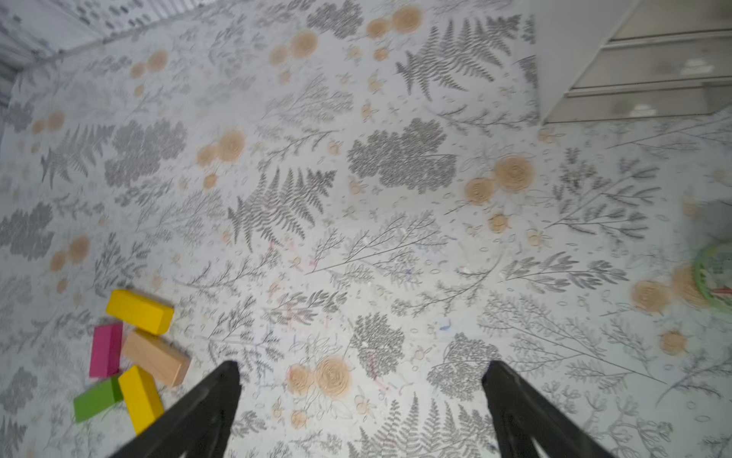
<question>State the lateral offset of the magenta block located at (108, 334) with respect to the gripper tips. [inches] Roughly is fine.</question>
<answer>Left: 13 inches.</answer>
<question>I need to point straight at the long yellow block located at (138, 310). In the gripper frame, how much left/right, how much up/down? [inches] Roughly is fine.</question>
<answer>Left: 12 inches, down: 6 inches.</answer>
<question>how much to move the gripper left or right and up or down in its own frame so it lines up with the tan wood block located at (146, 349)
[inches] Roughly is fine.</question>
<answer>Left: 11 inches, down: 7 inches.</answer>
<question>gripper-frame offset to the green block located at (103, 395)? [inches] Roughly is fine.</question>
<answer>Left: 13 inches, down: 9 inches, forward: 5 inches.</answer>
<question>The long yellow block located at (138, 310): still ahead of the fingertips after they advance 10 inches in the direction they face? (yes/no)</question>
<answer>No.</answer>
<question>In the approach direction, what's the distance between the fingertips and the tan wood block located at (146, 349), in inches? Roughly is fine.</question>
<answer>Around 6 inches.</answer>
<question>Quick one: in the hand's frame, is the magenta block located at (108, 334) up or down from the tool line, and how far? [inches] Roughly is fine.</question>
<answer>Down: 7 inches.</answer>
